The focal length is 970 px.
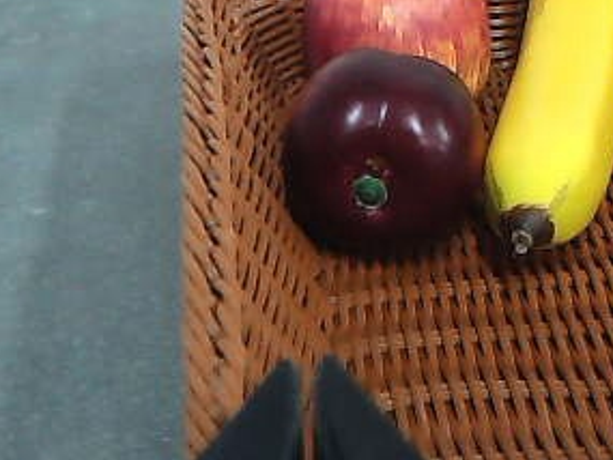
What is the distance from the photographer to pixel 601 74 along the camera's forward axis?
1.070ft

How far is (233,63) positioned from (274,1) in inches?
2.67

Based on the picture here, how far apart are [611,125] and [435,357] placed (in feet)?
0.330

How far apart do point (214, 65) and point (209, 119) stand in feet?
0.117

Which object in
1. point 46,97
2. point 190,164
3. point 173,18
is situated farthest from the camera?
point 173,18

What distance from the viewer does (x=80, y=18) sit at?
50.9 centimetres

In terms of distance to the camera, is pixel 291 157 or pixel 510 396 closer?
pixel 510 396

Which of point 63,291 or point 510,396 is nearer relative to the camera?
point 510,396

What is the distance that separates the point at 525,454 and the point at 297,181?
0.105 metres

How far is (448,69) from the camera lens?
1.013 ft

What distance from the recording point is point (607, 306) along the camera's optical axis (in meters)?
0.297

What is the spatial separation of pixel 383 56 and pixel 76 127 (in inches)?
6.60

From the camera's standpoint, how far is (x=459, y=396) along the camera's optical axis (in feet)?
0.896

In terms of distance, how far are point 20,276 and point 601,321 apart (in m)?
0.191

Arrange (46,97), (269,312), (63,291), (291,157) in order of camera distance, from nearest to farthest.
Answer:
(269,312) → (291,157) → (63,291) → (46,97)

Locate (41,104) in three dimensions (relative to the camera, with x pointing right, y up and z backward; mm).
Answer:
(-118, 56, -434)

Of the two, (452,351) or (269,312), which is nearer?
(269,312)

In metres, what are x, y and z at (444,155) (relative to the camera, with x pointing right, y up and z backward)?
(0.041, 0.022, -0.290)

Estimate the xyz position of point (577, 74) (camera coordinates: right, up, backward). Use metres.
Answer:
(0.091, 0.052, -0.324)

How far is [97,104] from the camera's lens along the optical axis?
0.432 metres

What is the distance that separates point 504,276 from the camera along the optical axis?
31.1 centimetres

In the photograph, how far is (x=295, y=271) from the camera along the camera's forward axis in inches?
11.56

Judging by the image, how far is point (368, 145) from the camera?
0.288 metres
